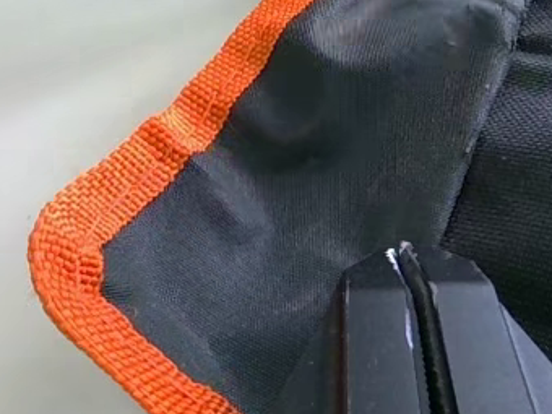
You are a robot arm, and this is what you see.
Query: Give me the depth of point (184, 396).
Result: 8.6cm
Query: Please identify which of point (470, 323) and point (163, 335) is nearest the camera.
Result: point (470, 323)
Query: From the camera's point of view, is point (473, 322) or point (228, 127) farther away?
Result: point (228, 127)
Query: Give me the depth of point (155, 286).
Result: 10.5cm
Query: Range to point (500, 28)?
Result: 12.3cm
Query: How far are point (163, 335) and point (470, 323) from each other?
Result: 4.8cm
